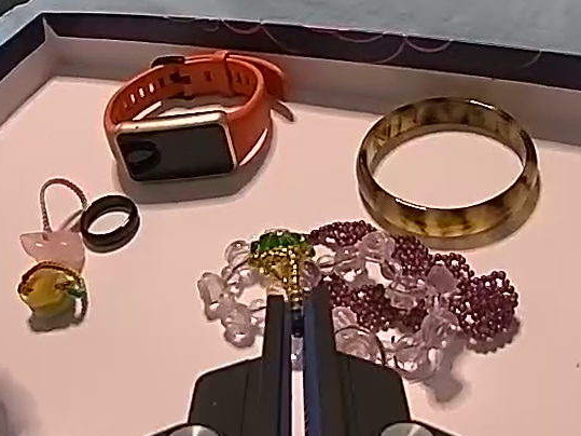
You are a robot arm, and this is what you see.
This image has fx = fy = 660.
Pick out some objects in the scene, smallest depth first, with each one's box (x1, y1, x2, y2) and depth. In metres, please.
purple beaded bracelet: [198, 221, 518, 382]; 0.182 m
tortoiseshell bangle bracelet: [357, 98, 541, 240]; 0.200 m
pink keychain charm: [18, 178, 88, 318]; 0.203 m
orange smartwatch: [105, 52, 287, 182]; 0.236 m

